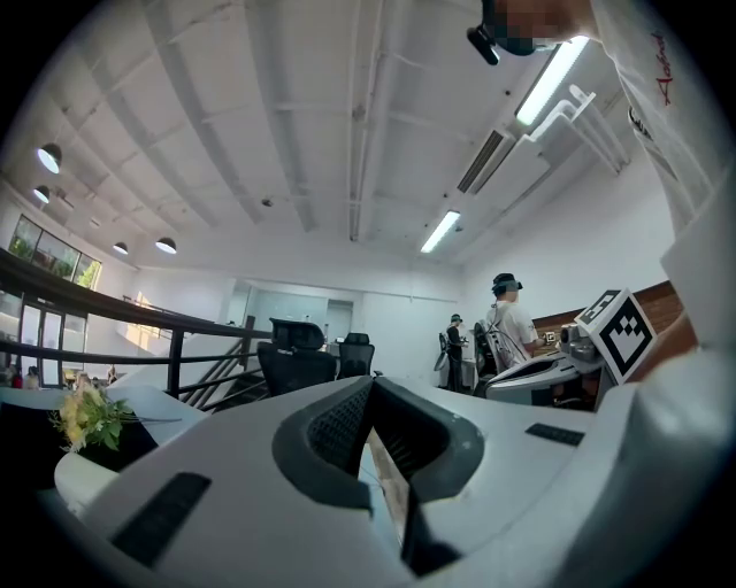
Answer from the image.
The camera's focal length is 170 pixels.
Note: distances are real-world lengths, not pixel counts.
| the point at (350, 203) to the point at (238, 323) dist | 453 cm |
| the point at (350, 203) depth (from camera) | 300 cm |
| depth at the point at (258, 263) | 371 cm |
